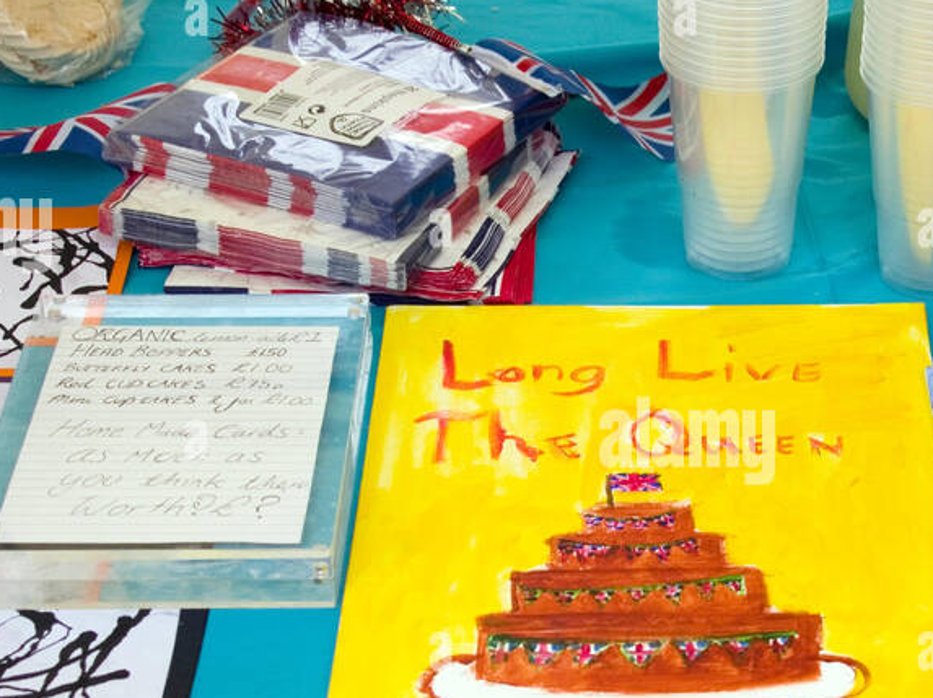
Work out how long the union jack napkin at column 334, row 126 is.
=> 17.1 centimetres
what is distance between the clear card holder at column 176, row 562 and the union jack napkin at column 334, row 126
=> 20.3 centimetres
